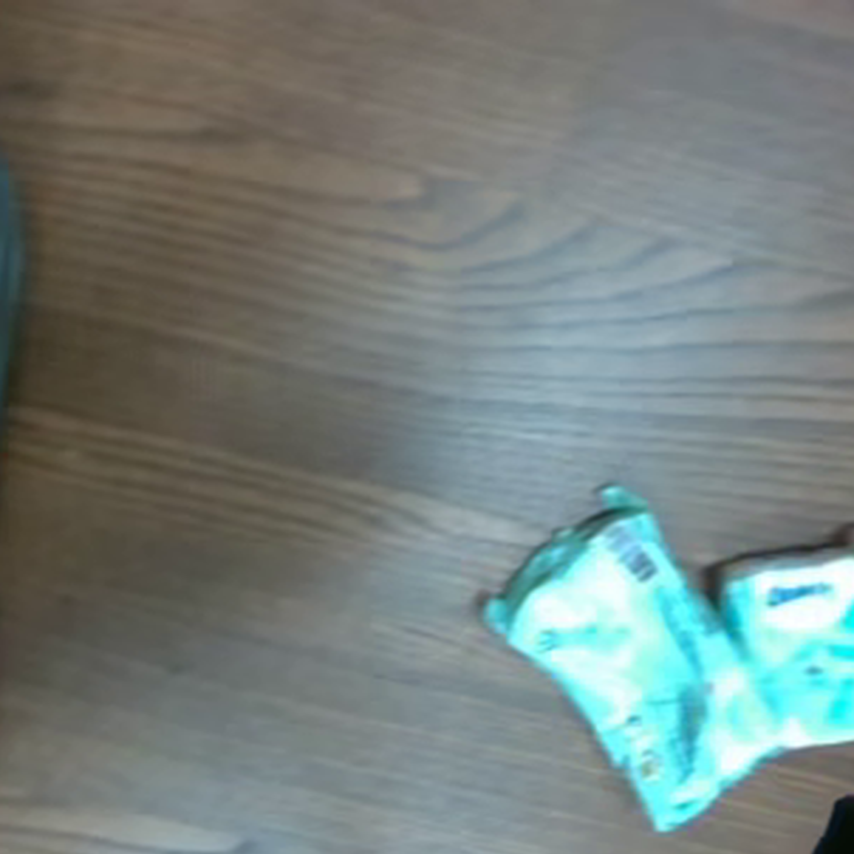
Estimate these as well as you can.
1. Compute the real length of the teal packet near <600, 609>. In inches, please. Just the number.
4.6
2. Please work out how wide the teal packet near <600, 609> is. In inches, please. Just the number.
2.5
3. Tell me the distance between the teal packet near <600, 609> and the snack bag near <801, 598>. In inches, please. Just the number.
3.1
